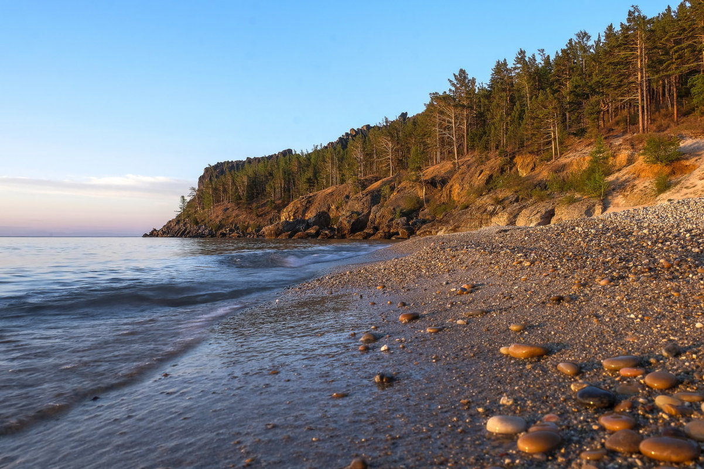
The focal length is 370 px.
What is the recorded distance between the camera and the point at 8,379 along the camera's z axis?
5145 millimetres

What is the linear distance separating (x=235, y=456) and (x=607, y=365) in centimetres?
358

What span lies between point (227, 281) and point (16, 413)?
428 inches

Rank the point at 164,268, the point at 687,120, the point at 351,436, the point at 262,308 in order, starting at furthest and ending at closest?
the point at 687,120 → the point at 164,268 → the point at 262,308 → the point at 351,436

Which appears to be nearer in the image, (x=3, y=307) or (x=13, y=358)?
(x=13, y=358)

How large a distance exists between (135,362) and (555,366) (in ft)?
19.1

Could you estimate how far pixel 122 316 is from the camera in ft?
31.0

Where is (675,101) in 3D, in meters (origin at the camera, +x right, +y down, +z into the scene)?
(34.55, -14.22, 39.56)

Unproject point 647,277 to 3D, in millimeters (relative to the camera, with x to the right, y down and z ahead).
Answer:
(5293, 766, 6625)

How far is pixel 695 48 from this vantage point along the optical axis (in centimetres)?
4038

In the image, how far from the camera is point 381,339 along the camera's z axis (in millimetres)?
5688

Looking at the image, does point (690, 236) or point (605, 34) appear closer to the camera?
point (690, 236)

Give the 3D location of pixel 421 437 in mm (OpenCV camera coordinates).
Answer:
(546, 1581, 2885)

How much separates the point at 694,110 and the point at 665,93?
12.4 m

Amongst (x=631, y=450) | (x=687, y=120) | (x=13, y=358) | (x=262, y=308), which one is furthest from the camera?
(x=687, y=120)

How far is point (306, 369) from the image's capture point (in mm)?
4715

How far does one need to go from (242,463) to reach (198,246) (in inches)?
2024

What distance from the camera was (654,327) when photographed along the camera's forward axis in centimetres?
454

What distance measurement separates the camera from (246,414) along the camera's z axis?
3.60 metres

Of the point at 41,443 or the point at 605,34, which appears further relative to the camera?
the point at 605,34

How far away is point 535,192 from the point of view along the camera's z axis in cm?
3822

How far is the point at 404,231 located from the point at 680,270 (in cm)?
4134

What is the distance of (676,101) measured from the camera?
4022 cm
